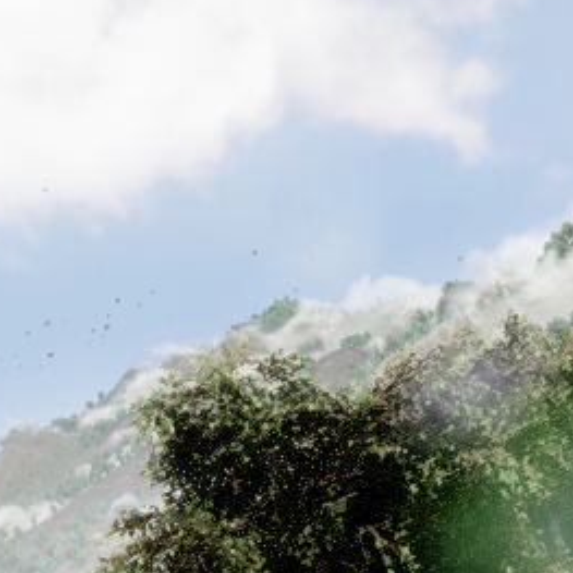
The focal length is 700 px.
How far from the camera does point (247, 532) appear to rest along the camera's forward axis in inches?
255

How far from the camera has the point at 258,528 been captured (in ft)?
21.2

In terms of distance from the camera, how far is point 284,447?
28.1 ft

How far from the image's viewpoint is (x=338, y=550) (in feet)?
21.9

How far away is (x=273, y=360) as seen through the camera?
334 inches

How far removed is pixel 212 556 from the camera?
609 centimetres
